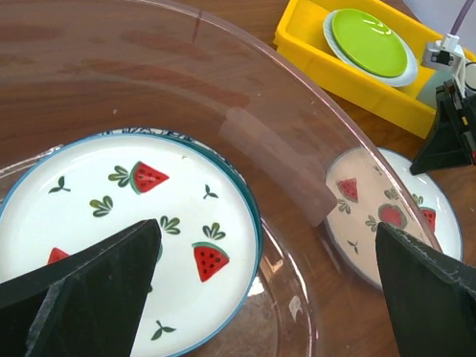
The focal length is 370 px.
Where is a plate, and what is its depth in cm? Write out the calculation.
Location: (106, 182)
Opposite edges: (29, 170), (243, 301)
Span in the image = √((243 − 29)² + (301 − 170)²) = 251 px
Real span ≈ 20.5 cm
Depth = focal length × real span ÷ span in the image = 370 × 20.5 ÷ 251 = 30.2 cm
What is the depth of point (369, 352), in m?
0.382
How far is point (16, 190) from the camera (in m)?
0.286
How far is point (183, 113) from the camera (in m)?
0.449
